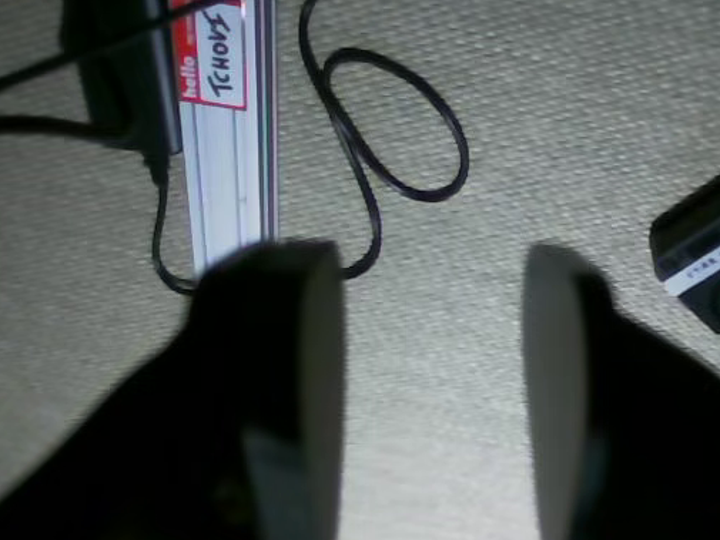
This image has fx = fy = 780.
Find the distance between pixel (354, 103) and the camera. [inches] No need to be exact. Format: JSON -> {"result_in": 26}
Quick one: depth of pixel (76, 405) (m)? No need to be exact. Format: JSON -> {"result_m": 0.96}
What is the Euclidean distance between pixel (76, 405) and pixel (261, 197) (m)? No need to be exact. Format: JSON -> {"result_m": 0.44}
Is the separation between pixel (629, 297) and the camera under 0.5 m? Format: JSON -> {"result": false}
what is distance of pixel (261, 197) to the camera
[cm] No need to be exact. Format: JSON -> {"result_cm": 68}
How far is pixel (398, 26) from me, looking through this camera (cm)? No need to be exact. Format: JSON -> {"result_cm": 63}
